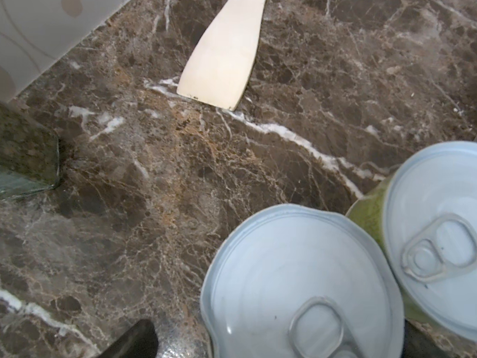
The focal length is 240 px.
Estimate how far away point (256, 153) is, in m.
0.17
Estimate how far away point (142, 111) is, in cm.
17.8
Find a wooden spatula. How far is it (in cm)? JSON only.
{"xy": [214, 78], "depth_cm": 17.9}
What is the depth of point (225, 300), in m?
0.09
